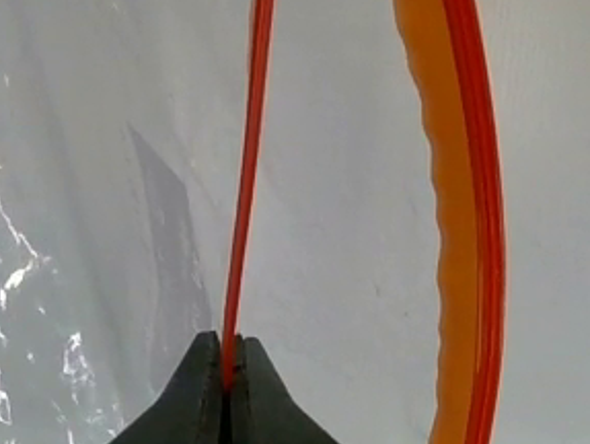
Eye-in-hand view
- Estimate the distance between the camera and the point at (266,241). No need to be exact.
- 13 in
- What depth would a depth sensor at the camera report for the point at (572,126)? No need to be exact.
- 14 in
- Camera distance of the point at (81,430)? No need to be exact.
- 13 in
